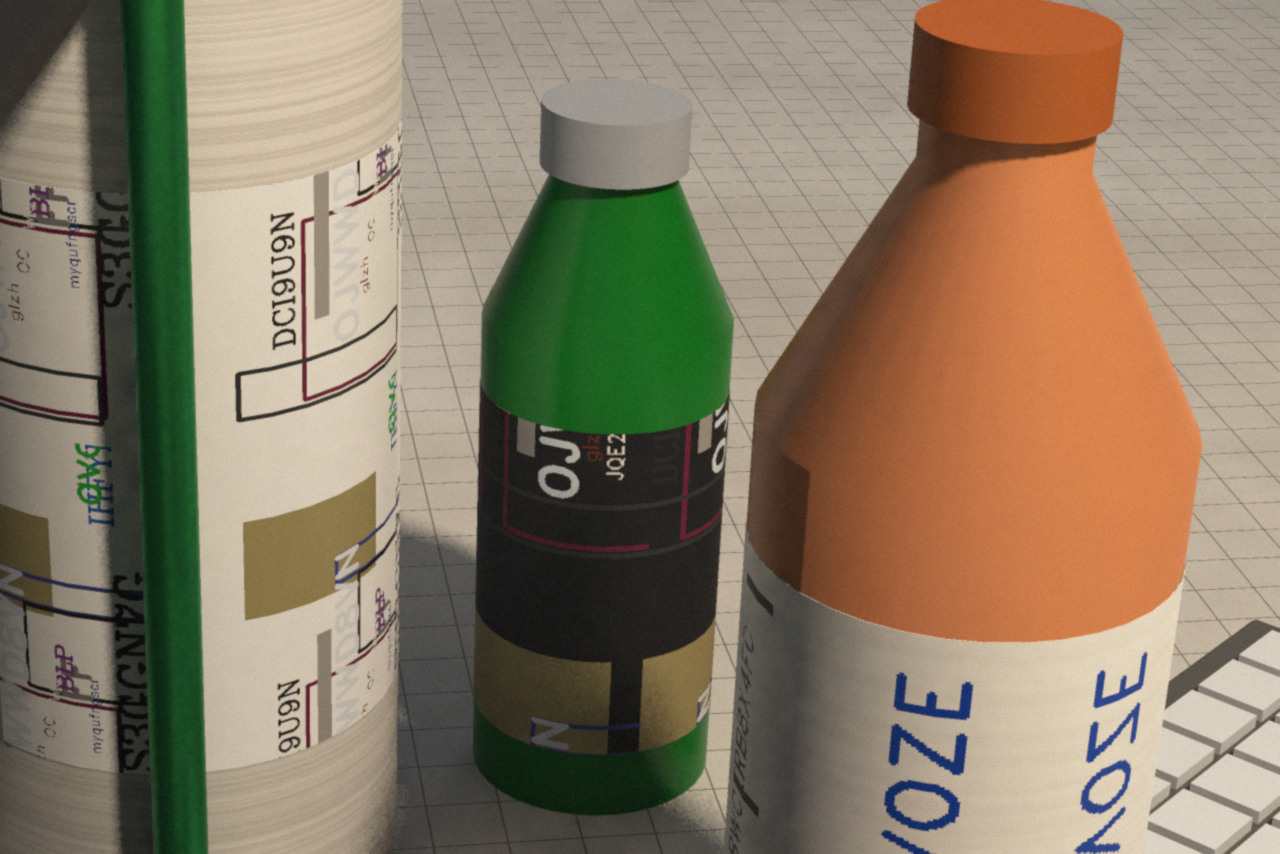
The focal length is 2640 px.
1. Estimate the camera's range to the bottle @ (601, 467). [inches]
Approx. 20.7 inches.
2. Looking at this photo, what's the depth of the point at (234, 506)? [inches]
Approx. 18.7 inches.
3. If I'm looking through this camera, how far away is the point at (508, 240)? [inches]
Approx. 34.4 inches.
